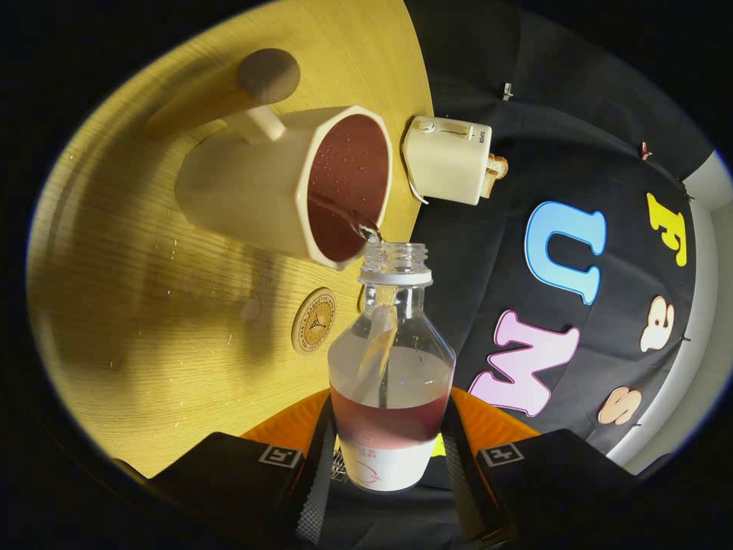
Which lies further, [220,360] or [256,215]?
[220,360]

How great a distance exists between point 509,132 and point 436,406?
1.03m

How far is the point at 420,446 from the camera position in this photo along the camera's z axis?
9.4cm

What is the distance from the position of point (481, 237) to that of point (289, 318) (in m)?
0.60

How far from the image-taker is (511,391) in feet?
1.91

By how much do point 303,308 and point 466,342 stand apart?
0.54 metres

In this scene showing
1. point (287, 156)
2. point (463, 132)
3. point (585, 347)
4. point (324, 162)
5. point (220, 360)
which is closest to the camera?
point (287, 156)

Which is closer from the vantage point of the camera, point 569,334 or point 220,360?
point 220,360

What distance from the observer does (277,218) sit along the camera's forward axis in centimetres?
8.4

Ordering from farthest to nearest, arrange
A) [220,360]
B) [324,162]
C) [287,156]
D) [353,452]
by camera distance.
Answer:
[220,360] > [324,162] > [353,452] > [287,156]

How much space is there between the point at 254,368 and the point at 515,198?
2.625ft

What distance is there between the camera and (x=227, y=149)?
0.09m

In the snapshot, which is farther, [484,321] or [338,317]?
[484,321]

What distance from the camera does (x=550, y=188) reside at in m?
0.61

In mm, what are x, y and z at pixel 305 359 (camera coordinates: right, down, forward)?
(-80, 121, 296)

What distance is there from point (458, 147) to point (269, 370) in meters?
0.46

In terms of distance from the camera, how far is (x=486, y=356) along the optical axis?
620mm

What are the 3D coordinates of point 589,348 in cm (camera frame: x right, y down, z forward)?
(69.0, 26.1, 51.4)

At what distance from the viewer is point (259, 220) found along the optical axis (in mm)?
90

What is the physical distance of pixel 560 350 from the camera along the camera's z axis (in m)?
0.55

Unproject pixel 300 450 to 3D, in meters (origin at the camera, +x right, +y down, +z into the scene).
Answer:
(-0.027, 0.073, 0.068)

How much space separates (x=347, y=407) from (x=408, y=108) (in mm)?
557

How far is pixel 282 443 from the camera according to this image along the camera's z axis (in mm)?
76
